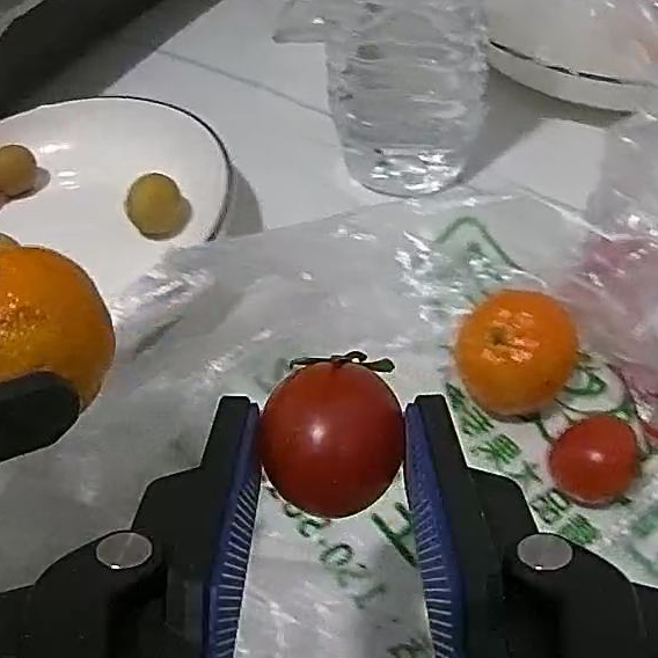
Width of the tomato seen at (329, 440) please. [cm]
2.6 centimeters

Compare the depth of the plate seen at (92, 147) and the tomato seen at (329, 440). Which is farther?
the plate

